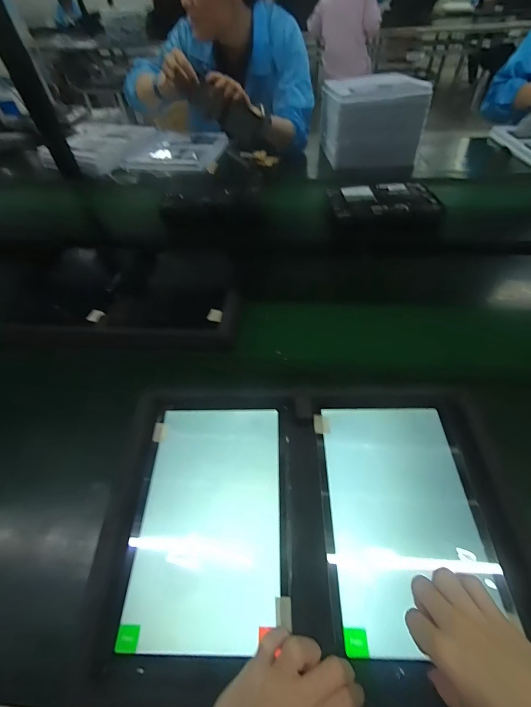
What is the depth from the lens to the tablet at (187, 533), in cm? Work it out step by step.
Edge pixels: (202, 409), (195, 656)
Actual size parallel to the image plane ≈ 27.5 cm
Size in the image = √((202 - 195)² + (656 - 409)²) = 247 px
Focal length ≈ 320 px
Depth = focal length · actual size / size in the image = 320 · 27.5 / 247 = 35.6 cm
